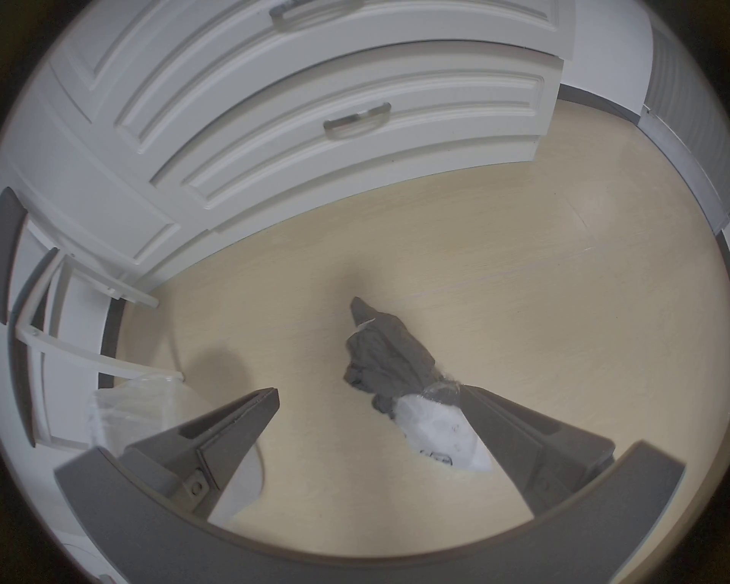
Which has the larger depth value, point (473, 275) or point (332, 207)?
Answer: Point (332, 207).
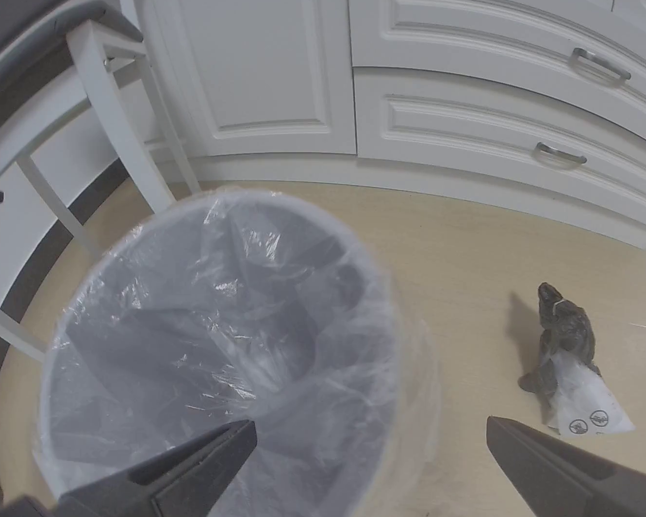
Which has the larger depth value, point (246, 285) or point (505, 374)?
Answer: Point (505, 374).
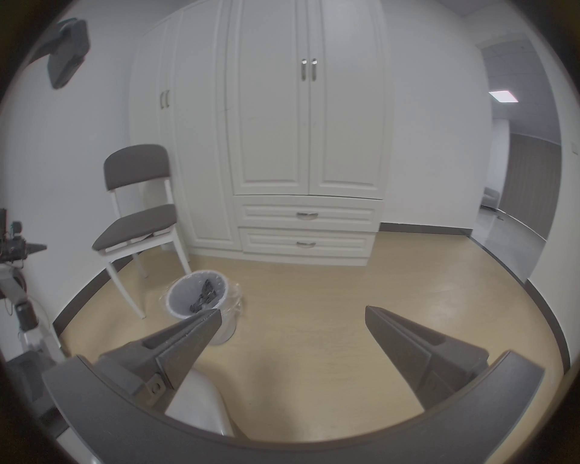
Which has the larger depth value, point (281, 323) or point (417, 155)?
Answer: Point (417, 155).
